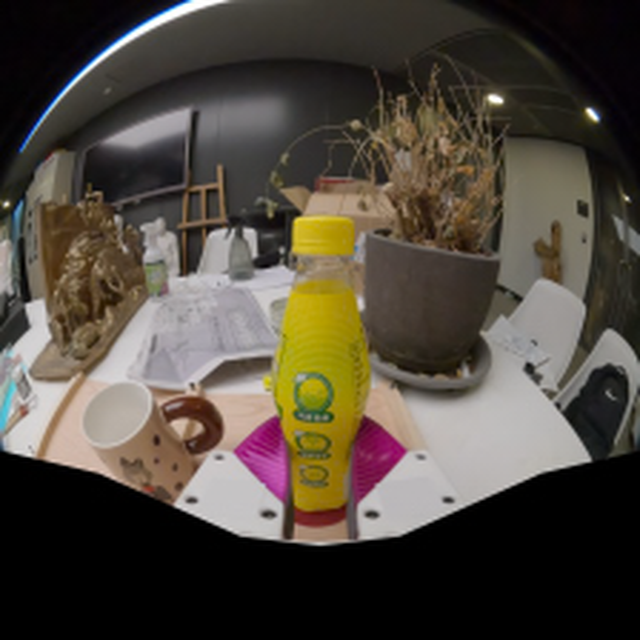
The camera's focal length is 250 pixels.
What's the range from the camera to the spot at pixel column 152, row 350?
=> Roughly 38.9 cm from the viewpoint.
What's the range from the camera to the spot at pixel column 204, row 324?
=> Roughly 48.5 cm from the viewpoint.
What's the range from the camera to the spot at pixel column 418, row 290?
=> Roughly 29.7 cm from the viewpoint.
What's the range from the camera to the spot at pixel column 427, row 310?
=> Roughly 30.2 cm from the viewpoint.
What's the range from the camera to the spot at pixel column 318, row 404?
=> Roughly 10.6 cm from the viewpoint.
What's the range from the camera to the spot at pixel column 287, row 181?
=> Roughly 202.9 cm from the viewpoint.
